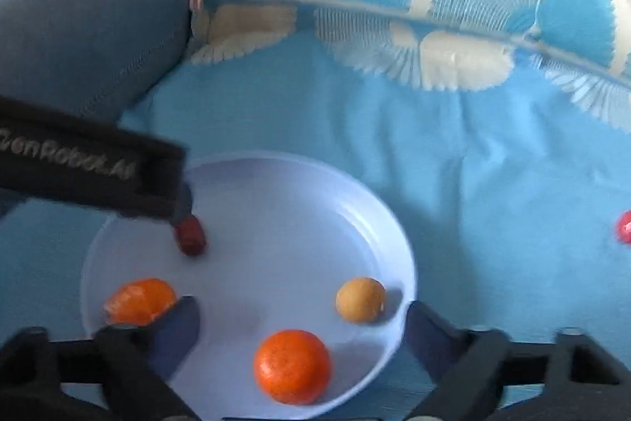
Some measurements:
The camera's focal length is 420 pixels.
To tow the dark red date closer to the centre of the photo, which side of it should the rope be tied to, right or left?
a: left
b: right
b
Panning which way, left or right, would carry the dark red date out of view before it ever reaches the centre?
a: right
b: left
a
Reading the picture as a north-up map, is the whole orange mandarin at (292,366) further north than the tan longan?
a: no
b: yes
a
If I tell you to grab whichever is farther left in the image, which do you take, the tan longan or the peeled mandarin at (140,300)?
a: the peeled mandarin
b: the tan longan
a
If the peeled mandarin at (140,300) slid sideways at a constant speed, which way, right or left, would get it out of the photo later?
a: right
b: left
a
